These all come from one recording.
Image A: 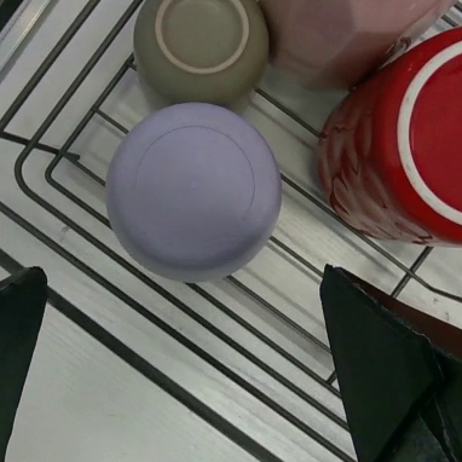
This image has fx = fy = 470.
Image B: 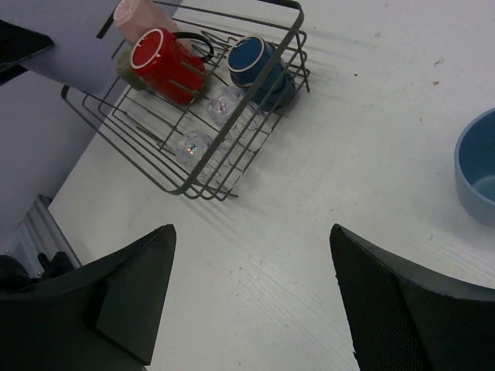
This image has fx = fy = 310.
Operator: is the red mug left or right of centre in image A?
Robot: Right
